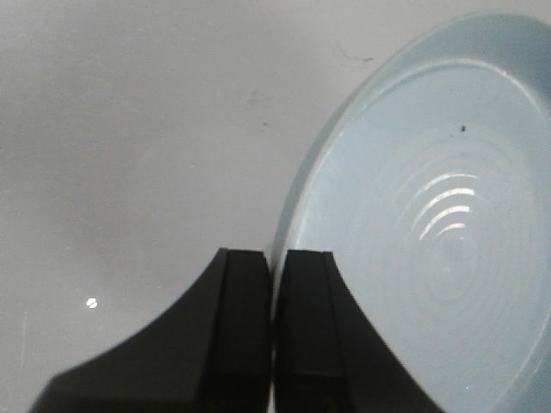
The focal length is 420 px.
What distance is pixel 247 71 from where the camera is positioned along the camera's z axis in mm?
252

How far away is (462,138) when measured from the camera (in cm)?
15.2

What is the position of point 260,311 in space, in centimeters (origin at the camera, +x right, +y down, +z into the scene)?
(-0.3, 2.6, 8.9)

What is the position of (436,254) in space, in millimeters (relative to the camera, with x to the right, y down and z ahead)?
(58, 24, 153)

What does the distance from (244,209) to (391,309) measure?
12.3 cm

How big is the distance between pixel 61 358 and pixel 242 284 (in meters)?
0.15

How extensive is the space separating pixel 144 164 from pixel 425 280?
0.15m

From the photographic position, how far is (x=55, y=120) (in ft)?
0.67

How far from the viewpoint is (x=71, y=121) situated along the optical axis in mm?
207

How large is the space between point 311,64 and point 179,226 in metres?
0.13

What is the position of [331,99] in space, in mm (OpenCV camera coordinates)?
(37, -59, 282)

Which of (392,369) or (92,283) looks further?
(92,283)

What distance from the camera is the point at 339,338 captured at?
3.18 inches

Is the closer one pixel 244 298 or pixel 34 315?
pixel 244 298

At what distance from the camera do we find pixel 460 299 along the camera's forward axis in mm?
162

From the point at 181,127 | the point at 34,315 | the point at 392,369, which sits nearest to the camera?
the point at 392,369

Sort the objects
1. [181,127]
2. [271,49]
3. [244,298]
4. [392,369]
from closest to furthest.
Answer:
[392,369]
[244,298]
[181,127]
[271,49]

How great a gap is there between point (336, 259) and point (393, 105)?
53mm

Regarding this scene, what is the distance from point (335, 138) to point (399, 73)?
2.9 centimetres

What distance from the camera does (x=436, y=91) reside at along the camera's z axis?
14.2 cm

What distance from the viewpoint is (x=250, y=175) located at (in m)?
0.25

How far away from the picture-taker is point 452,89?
0.14 m

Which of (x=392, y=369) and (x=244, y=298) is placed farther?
(x=244, y=298)
